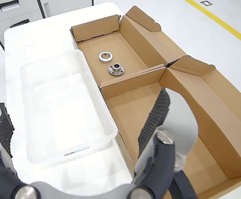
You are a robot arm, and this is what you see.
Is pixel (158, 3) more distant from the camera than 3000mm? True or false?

false

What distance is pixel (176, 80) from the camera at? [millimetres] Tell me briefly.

From where the picture was taken, pixel (176, 80) is about 470mm away.

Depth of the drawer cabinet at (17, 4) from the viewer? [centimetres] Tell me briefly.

The drawer cabinet at (17, 4) appears at a camera distance of 83.6cm.

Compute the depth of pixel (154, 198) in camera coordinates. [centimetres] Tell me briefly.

Pixel (154, 198) sits 6.5cm from the camera.

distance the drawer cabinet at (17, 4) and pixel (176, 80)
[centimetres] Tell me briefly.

Going straight from the drawer cabinet at (17, 4) to pixel (176, 80) covers 104.5cm.

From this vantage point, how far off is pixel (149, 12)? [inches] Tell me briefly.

The range from the camera to pixel (149, 12) is 79.9in.

